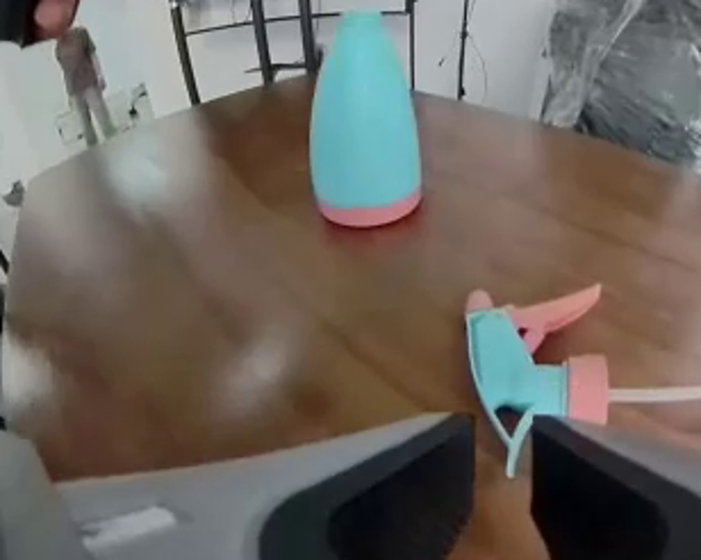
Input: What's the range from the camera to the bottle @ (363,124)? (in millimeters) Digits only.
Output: 209
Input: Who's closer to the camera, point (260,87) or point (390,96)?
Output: point (390,96)
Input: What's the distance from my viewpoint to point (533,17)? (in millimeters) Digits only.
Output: 1143
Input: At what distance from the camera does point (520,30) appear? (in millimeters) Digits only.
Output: 1204
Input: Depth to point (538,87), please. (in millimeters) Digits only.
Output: 1293
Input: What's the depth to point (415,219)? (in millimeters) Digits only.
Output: 255
